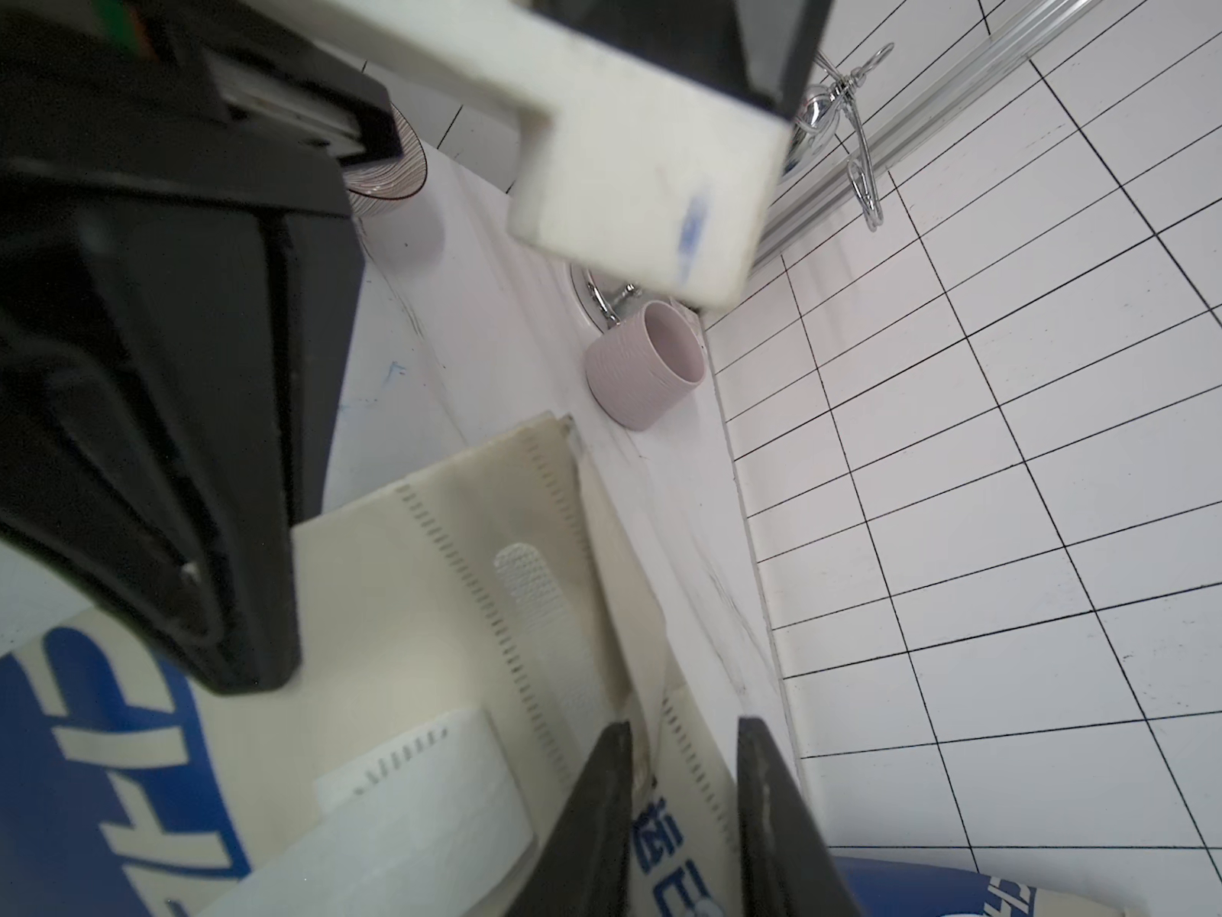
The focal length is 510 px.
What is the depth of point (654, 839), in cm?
8.6
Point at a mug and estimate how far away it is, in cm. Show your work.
Position in the image: (644, 361)
Edge pixels: (615, 327), (676, 403)
Span in the image = √((676 - 615)² + (403 - 327)²) = 97 px
True span ≈ 9.0 cm
Distance from the camera = focal length × true span / span in the image = 510 × 9.0 / 97 = 47.3 cm
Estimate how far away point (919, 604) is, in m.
0.521
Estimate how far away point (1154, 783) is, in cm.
38.7
